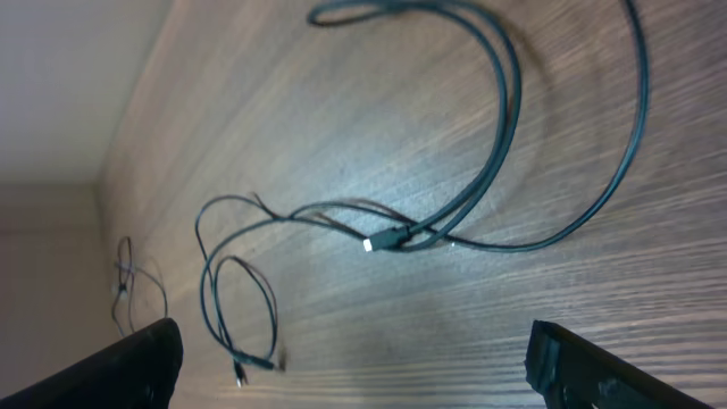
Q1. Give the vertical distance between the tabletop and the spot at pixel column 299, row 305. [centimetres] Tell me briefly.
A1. Measured up from the tabletop, the spot at pixel column 299, row 305 is at 0.0 centimeters.

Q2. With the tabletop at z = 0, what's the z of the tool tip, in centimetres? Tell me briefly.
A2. The tool tip's height over the tabletop is 14.0 centimeters.

